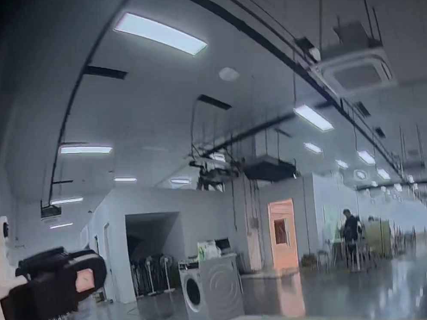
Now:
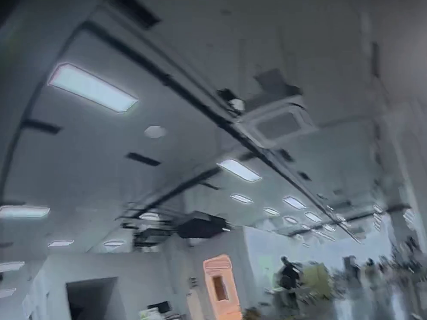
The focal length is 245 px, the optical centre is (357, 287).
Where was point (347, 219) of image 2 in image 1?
[419, 182]
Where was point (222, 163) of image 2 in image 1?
[297, 109]
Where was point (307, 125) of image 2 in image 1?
[388, 79]
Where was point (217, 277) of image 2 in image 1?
[279, 221]
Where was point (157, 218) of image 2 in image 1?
[226, 159]
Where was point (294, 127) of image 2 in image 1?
[374, 79]
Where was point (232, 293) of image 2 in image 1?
[291, 238]
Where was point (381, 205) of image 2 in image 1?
out of view
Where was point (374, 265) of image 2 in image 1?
out of view
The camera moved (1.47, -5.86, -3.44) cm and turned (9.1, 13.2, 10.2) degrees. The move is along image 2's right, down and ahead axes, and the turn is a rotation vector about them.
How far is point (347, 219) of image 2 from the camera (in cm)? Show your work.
Match in image 1: (419, 182)
Lens distortion: too large to triangulate
Estimated depth ≈ 723.9 cm
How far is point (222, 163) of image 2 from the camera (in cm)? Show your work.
Match in image 1: (297, 109)
Lens distortion: too large to triangulate
Estimated depth ≈ 372.8 cm
